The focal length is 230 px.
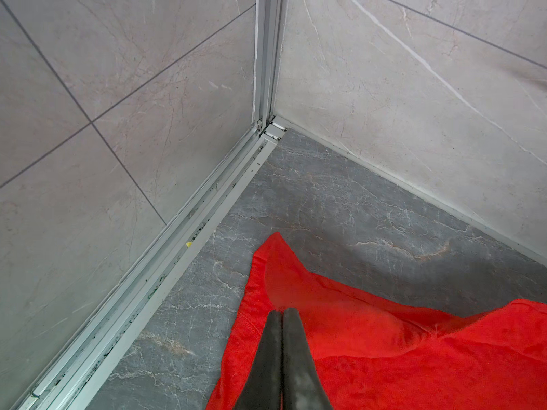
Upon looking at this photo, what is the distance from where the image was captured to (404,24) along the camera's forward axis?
0.275 metres

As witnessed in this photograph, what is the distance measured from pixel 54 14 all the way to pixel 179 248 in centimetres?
26.8

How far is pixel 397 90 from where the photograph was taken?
334 millimetres

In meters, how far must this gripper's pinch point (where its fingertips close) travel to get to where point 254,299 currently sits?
0.229

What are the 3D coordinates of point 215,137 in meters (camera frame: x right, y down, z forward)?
(-0.098, -0.110, 0.396)

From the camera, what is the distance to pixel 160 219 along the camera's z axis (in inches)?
14.57

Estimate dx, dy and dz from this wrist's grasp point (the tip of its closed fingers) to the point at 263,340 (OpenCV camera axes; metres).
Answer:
(-0.007, -0.007, -0.021)

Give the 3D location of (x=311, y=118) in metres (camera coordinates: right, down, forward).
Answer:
(0.079, -0.165, 0.457)

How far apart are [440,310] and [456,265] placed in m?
0.082

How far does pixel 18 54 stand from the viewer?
146mm

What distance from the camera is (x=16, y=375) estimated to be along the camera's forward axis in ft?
0.891

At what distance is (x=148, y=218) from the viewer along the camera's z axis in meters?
0.343

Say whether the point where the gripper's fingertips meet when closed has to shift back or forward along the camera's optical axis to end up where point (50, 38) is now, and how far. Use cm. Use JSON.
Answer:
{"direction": "forward", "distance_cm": 5.9}

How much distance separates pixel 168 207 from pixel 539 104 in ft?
1.703

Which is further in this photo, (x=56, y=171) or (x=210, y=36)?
(x=210, y=36)

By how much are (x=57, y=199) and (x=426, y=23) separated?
17.03 inches

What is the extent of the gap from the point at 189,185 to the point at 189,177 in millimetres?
16

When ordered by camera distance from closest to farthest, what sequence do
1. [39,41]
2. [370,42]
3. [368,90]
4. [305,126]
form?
[39,41]
[370,42]
[368,90]
[305,126]

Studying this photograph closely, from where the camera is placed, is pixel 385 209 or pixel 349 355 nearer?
pixel 349 355

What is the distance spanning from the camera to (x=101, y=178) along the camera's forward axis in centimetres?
24.1

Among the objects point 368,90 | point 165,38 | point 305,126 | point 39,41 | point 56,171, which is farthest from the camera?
point 305,126

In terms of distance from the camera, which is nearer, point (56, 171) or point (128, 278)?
point (56, 171)

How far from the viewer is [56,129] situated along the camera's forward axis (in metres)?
0.184

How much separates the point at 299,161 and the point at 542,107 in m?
0.325

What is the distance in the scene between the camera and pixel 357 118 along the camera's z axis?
0.404 meters

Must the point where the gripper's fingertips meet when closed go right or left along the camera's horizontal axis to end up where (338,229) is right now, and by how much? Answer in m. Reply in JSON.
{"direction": "right", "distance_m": 0.104}

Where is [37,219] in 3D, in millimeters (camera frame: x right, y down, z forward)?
(-201, 12, 207)
